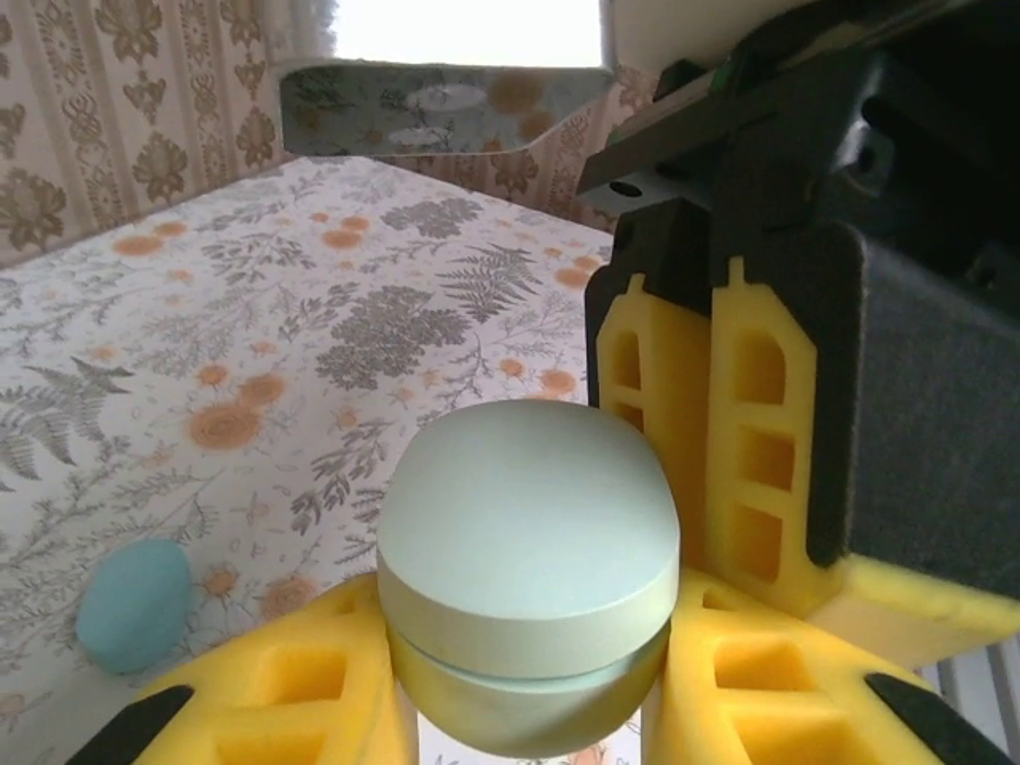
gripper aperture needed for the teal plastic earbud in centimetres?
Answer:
About 4 cm.
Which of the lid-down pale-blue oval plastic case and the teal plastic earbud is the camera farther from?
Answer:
The teal plastic earbud.
